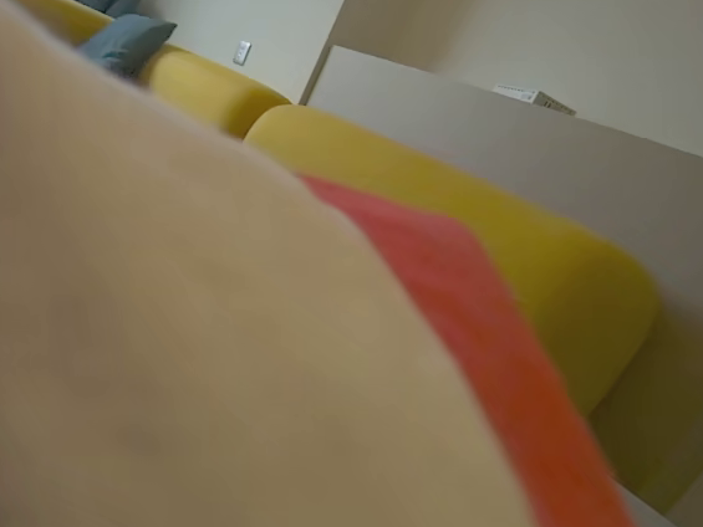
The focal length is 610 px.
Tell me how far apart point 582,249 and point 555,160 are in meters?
0.385

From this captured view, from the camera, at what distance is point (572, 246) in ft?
3.585

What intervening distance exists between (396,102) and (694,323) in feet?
3.136

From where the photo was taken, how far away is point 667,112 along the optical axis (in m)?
1.727

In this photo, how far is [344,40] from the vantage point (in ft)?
7.209

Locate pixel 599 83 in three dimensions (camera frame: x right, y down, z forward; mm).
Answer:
(653, -488, 1855)

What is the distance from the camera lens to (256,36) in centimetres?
243.1

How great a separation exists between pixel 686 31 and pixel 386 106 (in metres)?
0.740

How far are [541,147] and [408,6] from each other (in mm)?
1121

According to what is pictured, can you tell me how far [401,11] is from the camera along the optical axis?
2.302 m

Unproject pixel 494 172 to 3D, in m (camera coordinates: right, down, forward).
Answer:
(0.315, -0.209, 1.514)

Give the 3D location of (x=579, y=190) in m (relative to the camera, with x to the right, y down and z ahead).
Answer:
(0.442, -0.146, 1.363)

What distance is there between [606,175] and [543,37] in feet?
2.711

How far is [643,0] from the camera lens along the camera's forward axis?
5.986 feet

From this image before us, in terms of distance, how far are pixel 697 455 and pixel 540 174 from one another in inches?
23.65

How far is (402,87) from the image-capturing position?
181.3 centimetres

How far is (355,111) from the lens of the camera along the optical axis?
1.963 metres

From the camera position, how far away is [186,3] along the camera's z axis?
9.554 ft
